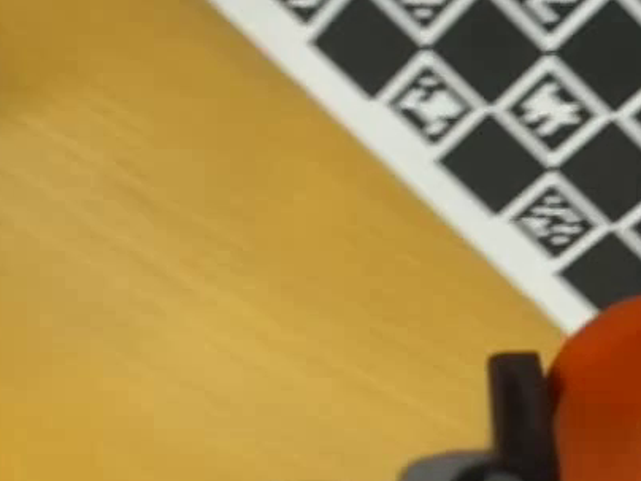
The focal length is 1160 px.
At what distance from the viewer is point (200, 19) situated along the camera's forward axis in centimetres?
28.8

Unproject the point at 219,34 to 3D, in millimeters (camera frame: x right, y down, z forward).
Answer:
(-24, -50, 288)

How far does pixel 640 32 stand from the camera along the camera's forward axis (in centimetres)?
24.4

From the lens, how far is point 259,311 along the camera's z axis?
32.2 cm

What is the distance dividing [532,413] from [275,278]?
0.178m

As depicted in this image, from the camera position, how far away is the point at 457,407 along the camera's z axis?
31.6 centimetres

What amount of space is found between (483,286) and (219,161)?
75 mm

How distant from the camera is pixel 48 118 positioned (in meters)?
0.315

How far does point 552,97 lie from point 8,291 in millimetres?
172

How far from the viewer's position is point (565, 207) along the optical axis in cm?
27.0

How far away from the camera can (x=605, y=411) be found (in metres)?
0.166

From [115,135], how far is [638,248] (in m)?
0.137

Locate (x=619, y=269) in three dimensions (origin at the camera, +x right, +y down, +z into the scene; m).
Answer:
(0.072, 0.007, 0.273)

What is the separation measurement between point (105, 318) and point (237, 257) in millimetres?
48

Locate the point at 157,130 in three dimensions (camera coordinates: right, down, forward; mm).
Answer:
(-41, -28, 306)

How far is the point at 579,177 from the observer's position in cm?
26.5

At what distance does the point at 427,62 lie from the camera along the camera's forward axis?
265 mm

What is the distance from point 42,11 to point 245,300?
90 mm
